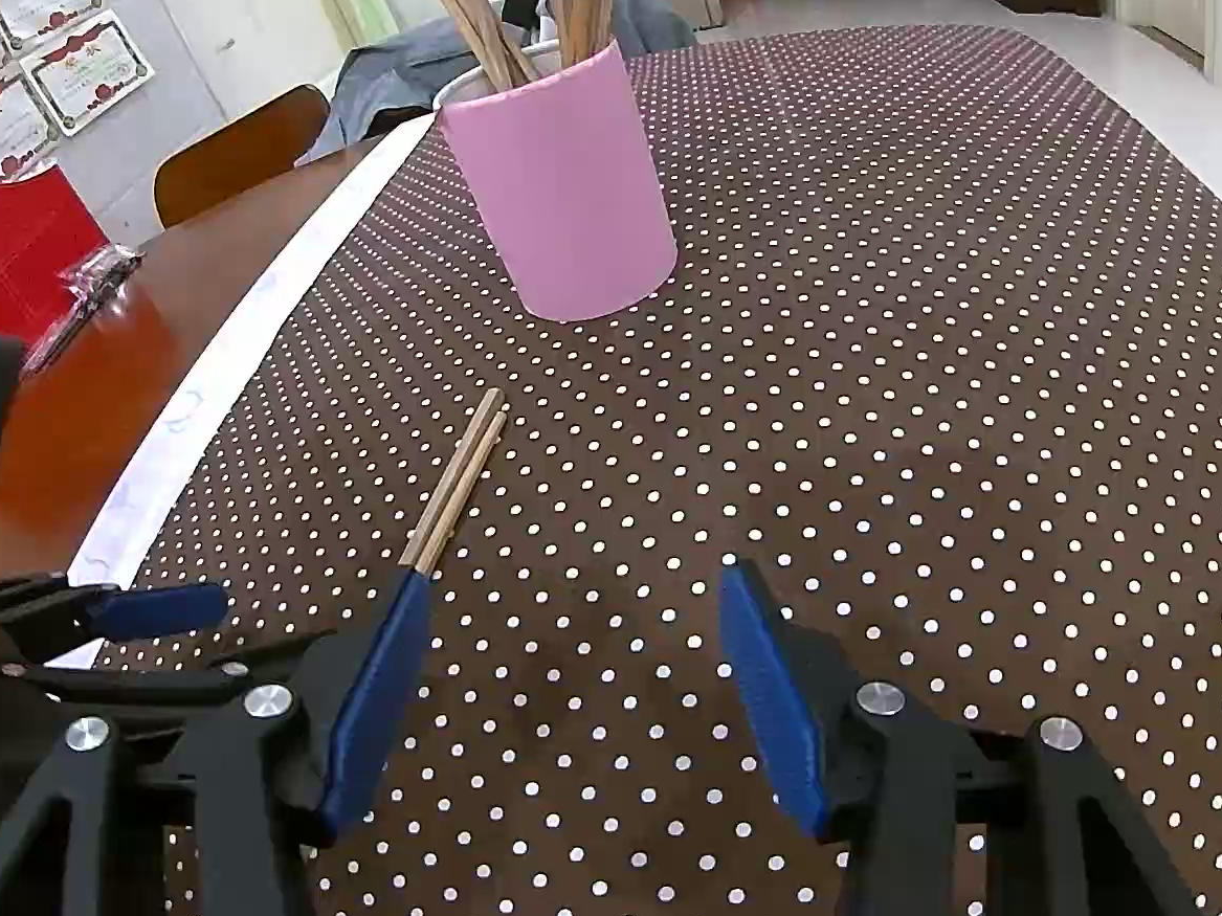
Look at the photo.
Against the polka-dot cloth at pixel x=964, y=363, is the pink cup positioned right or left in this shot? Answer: left
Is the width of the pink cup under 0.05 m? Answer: no
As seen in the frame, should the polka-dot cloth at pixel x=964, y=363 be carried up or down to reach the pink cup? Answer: up
